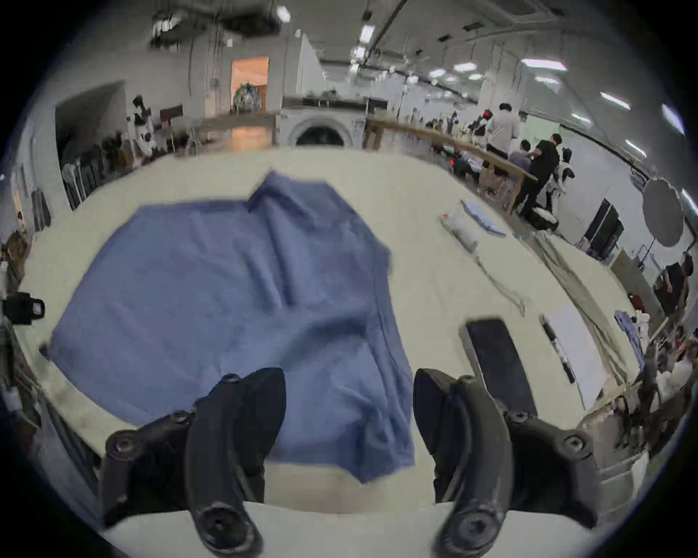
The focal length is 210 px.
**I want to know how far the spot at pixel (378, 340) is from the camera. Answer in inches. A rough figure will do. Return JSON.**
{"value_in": 9}

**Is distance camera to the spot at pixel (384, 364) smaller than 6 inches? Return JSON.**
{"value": false}

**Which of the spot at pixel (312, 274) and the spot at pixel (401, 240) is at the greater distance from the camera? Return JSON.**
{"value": "spot at pixel (401, 240)"}

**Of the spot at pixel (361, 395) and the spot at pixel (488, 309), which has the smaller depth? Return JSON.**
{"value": "spot at pixel (361, 395)"}

